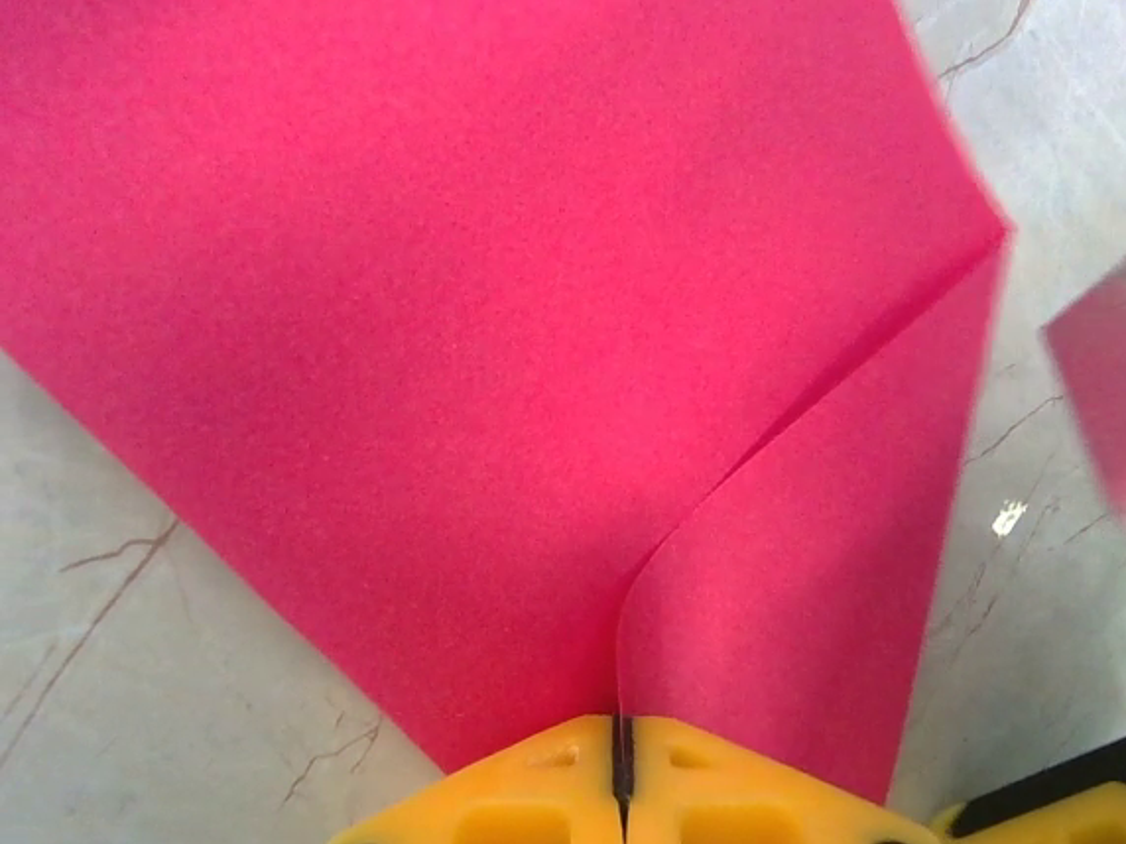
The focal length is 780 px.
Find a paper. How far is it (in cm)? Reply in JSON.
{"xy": [493, 349], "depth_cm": 8.0}
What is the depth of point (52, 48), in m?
0.06
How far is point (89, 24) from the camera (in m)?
0.06
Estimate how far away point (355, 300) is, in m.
0.07
